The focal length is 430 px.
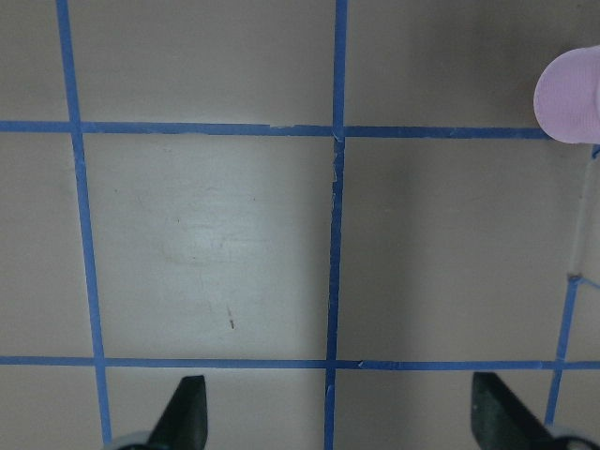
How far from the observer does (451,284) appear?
0.435 metres

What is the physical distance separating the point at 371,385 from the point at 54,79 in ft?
1.402

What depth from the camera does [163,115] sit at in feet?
1.294

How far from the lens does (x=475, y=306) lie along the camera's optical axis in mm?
441

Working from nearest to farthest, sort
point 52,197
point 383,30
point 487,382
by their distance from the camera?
1. point 487,382
2. point 383,30
3. point 52,197

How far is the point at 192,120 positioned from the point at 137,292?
0.179m

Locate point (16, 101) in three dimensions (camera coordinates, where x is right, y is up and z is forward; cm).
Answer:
(-25.8, 11.3, 39.0)

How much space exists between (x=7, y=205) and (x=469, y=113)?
440 mm

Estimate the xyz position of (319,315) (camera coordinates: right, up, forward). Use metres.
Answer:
(0.017, -0.090, 0.443)

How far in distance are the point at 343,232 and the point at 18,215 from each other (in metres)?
0.312

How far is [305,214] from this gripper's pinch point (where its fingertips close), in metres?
0.266

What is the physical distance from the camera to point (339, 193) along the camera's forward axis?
41.2 centimetres

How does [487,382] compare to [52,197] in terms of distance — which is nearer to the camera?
[487,382]

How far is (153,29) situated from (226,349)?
0.311 meters

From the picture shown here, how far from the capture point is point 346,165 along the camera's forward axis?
40.6 centimetres

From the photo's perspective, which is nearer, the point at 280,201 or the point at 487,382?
the point at 487,382

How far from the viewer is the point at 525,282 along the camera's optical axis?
0.435 m

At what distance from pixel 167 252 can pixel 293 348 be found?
161 millimetres

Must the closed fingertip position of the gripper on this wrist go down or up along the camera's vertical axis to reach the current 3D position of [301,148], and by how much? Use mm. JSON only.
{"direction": "up", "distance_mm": 130}

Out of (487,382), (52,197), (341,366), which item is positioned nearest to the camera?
(487,382)

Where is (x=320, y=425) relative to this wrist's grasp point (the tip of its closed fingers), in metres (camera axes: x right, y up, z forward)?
(0.007, -0.159, 0.313)

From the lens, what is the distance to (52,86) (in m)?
0.388

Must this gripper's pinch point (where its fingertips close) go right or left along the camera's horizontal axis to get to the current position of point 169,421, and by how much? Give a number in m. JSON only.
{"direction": "left", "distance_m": 0.048}

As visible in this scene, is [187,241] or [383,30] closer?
[383,30]

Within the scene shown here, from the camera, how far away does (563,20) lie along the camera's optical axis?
376 mm

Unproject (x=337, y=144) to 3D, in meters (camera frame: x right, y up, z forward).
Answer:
(0.033, 0.076, 0.402)

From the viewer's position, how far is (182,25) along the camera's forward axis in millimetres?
376
